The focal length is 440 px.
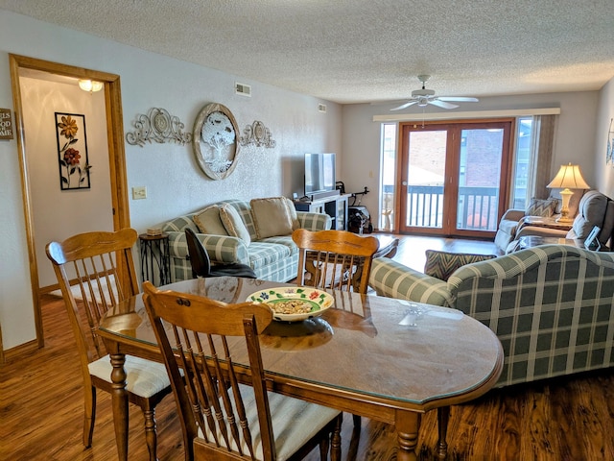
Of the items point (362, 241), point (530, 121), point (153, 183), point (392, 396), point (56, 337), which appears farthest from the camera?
point (530, 121)

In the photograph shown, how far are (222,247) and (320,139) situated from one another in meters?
4.01

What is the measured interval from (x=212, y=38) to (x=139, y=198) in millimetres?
1533

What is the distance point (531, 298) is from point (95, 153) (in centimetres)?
475

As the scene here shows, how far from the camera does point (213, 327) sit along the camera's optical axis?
1160mm

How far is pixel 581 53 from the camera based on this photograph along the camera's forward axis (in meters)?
4.04

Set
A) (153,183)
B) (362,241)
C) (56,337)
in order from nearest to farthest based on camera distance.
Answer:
(362,241) < (56,337) < (153,183)

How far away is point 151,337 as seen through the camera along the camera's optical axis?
159cm

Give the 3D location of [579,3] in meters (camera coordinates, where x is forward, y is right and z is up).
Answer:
(2.74, 1.71, 1.42)

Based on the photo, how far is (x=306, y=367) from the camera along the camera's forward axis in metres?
1.35

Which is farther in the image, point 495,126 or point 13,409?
point 495,126

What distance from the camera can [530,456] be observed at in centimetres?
203

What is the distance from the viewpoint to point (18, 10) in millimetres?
2863

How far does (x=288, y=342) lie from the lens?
1522 millimetres

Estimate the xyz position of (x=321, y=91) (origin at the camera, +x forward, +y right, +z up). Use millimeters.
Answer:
(6398, 218, 2033)

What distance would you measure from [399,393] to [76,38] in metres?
3.52

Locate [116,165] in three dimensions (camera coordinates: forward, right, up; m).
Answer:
(3.75, -1.64, 0.56)

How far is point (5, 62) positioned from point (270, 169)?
3.38 m

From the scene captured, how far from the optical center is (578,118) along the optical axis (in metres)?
6.49

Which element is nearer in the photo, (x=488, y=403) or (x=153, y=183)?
(x=488, y=403)

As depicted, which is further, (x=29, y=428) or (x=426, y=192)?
(x=426, y=192)

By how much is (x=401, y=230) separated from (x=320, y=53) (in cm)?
469

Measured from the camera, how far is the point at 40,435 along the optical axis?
221 centimetres
